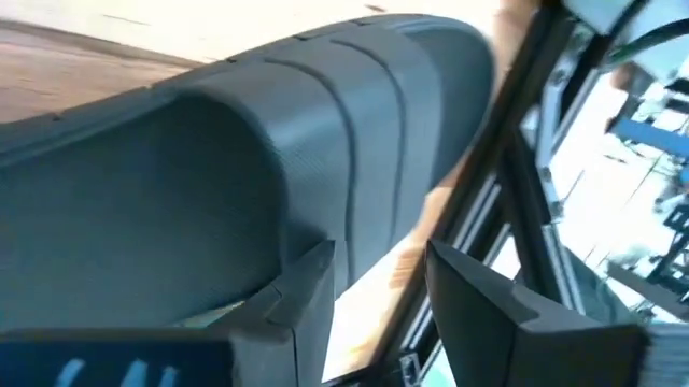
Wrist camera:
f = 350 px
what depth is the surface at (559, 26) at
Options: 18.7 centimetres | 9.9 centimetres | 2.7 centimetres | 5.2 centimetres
18.7 centimetres
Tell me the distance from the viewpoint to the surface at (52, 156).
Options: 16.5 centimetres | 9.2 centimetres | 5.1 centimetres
9.2 centimetres
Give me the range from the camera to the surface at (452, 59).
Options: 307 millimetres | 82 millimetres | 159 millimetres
159 millimetres
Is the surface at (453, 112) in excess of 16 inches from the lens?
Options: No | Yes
No
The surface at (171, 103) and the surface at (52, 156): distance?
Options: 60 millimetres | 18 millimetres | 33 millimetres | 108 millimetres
33 millimetres
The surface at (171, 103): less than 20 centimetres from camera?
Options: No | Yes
Yes
